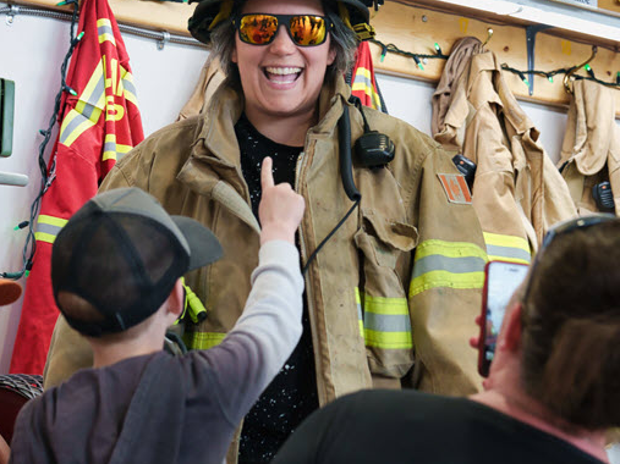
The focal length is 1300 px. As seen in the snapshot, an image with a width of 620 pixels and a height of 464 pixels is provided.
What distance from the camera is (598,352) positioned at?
1.33 metres

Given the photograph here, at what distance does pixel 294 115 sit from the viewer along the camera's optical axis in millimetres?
2740

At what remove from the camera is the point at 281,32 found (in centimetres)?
267

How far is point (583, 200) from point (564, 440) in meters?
3.41

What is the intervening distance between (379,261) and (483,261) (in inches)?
8.4

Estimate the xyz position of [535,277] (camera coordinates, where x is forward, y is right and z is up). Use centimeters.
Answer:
(142, 25, -5)

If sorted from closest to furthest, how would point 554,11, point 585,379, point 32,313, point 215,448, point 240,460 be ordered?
point 585,379 → point 215,448 → point 240,460 → point 32,313 → point 554,11

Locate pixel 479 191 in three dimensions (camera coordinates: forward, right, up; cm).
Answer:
(431, 57, 14)

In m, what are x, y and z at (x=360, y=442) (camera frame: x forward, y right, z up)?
(1.38, 0.05, -0.22)

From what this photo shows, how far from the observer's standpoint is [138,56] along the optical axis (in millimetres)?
4163

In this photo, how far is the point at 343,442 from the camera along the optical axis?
1.38 meters

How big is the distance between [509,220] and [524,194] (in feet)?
0.96

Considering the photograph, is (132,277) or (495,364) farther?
(132,277)

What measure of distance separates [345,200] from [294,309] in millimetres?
709

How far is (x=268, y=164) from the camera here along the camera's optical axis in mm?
2464

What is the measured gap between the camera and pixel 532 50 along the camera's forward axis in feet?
16.1

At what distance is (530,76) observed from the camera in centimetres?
488

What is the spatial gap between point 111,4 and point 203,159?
1624mm

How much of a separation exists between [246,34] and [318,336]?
65cm

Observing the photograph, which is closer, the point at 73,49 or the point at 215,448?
the point at 215,448

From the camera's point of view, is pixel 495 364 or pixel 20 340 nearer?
pixel 495 364

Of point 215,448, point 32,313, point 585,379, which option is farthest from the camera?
point 32,313

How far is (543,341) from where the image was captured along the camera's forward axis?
139cm
